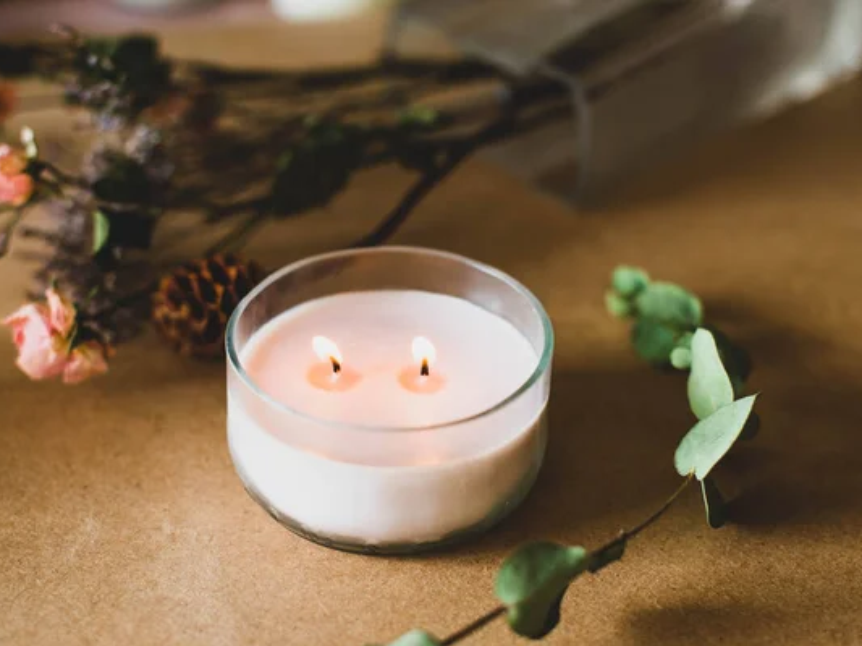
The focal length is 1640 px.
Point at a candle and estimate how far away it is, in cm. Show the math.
Position in the image: (387, 397)
Edges: (228, 407), (545, 387)
Size in the image = √((545 − 228)² + (407 − 387)²) = 318 px
Actual size ≈ 10.3 cm
Depth = focal length × actual size / size in the image = 1640 × 10.3 / 318 = 53.1 cm
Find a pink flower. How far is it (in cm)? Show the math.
Position in the image: (54, 342)
Edges: (16, 310), (91, 376)
Size in the image = √((91 − 16)² + (376 − 310)²) = 100 px
Actual size ≈ 3.3 cm
Depth = focal length × actual size / size in the image = 1640 × 3.3 / 100 = 54.1 cm
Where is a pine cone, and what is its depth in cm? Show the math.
Position in the image: (202, 301)
Edges: (169, 340), (240, 259)
Size in the image = √((240 − 169)² + (340 − 259)²) = 108 px
Actual size ≈ 3.9 cm
Depth = focal length × actual size / size in the image = 1640 × 3.9 / 108 = 59.2 cm
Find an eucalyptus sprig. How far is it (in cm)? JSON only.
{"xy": [694, 455], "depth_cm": 52.0}
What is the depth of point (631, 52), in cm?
72.1
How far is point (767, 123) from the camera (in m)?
0.81
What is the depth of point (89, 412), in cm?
59.2
